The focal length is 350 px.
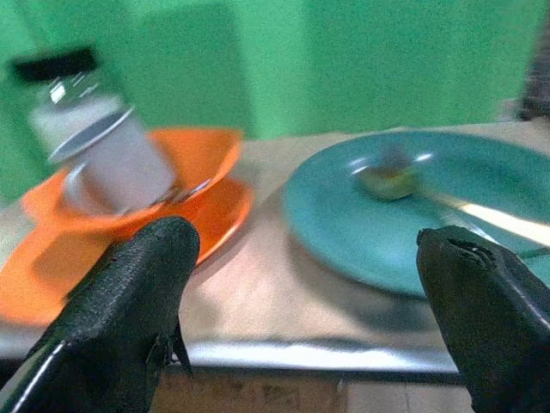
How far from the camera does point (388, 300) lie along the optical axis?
22.9cm

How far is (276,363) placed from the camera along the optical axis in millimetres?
207

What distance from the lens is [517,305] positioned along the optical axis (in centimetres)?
6.2

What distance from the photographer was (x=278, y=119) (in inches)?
18.23

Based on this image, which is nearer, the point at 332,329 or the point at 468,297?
the point at 468,297

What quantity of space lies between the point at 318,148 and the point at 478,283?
14.74 inches

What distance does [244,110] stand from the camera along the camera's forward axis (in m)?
0.462

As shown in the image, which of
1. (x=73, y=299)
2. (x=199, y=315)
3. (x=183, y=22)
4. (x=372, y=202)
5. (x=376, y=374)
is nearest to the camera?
(x=73, y=299)

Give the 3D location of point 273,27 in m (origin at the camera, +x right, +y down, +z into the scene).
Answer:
(-0.005, -0.208, 0.402)

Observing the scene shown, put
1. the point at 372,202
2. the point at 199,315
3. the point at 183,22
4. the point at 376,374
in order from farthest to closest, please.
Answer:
the point at 183,22 > the point at 372,202 > the point at 199,315 > the point at 376,374

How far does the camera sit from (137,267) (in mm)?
70

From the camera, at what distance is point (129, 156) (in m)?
0.293

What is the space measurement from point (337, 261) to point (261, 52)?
0.298m

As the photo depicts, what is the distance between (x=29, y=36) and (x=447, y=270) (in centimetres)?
53.7

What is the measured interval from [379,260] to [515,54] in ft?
1.021

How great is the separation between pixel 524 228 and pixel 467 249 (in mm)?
216

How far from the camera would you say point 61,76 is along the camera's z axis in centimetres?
38.2

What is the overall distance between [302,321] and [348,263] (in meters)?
0.048

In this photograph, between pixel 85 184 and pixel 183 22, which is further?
pixel 183 22

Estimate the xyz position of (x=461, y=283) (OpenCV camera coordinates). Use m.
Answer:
(0.041, 0.017, 0.078)

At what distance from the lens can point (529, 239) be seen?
23.9cm

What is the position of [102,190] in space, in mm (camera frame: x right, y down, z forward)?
(-146, -13, 289)
